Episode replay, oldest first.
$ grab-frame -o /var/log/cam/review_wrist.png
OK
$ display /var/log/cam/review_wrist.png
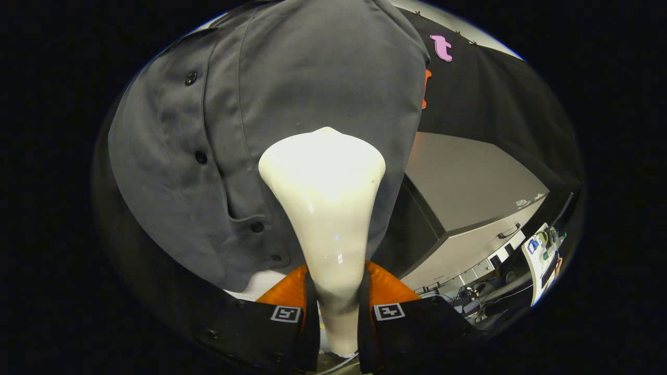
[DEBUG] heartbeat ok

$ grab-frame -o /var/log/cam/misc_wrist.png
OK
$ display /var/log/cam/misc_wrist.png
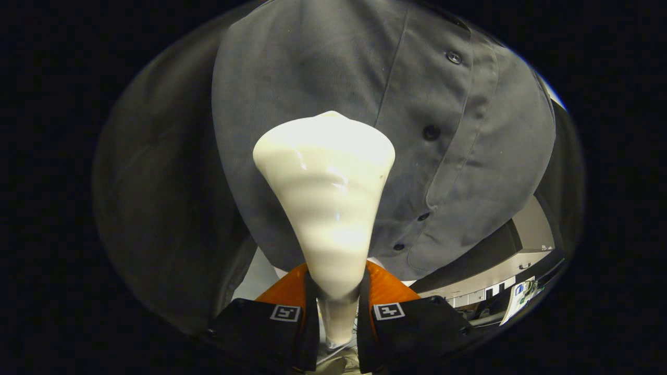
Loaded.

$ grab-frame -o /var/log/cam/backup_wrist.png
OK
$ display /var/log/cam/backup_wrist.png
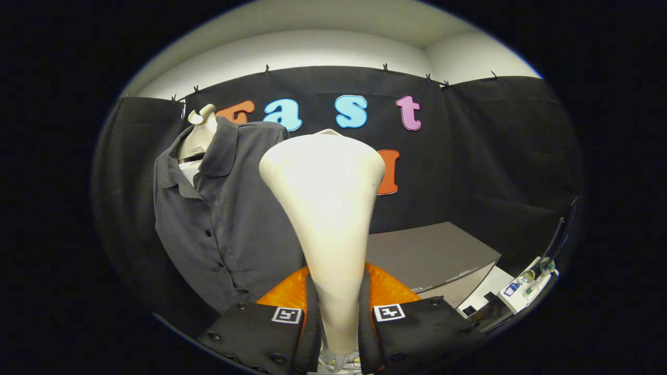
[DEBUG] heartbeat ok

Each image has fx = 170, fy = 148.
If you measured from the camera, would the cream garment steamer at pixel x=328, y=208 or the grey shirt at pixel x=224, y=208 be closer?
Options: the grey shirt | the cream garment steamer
the cream garment steamer
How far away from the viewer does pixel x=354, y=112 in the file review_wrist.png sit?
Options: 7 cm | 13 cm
13 cm
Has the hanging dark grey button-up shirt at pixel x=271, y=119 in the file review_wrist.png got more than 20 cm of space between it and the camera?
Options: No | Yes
No
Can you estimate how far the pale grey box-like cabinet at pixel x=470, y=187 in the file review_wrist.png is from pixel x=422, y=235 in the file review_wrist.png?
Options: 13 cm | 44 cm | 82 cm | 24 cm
13 cm
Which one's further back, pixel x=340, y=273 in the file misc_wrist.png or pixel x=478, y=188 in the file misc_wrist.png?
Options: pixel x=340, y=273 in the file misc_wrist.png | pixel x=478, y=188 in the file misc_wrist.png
pixel x=478, y=188 in the file misc_wrist.png
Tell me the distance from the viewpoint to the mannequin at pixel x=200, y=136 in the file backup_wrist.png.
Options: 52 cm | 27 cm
27 cm
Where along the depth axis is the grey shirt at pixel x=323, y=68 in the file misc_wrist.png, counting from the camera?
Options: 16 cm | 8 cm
8 cm
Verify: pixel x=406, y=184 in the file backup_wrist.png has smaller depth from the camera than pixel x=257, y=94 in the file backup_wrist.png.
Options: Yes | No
No
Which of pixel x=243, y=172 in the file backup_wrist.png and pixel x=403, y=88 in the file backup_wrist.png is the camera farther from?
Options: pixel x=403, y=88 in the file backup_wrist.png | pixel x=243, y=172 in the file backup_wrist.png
pixel x=403, y=88 in the file backup_wrist.png
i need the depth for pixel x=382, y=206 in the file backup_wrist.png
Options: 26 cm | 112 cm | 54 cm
112 cm
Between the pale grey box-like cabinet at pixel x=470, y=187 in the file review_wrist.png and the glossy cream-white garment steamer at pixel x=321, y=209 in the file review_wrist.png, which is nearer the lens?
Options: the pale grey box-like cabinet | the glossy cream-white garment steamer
the glossy cream-white garment steamer
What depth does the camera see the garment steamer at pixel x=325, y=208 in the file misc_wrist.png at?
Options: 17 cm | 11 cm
11 cm
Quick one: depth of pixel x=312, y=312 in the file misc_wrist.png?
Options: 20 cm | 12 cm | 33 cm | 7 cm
7 cm
